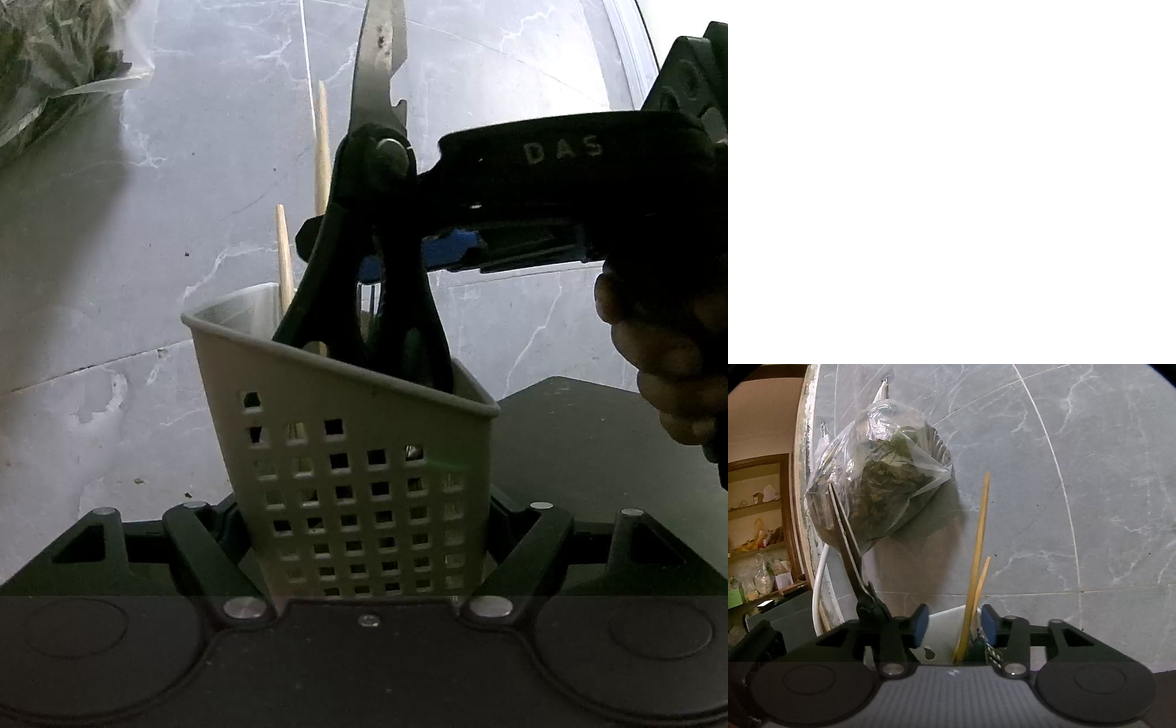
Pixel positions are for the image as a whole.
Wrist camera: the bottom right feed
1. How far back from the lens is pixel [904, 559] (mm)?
435
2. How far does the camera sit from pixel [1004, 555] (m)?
0.288
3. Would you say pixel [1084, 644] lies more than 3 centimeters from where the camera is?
yep
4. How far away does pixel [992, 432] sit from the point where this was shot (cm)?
25.1
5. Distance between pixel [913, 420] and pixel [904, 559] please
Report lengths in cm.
27.8
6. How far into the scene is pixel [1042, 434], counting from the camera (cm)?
21.1
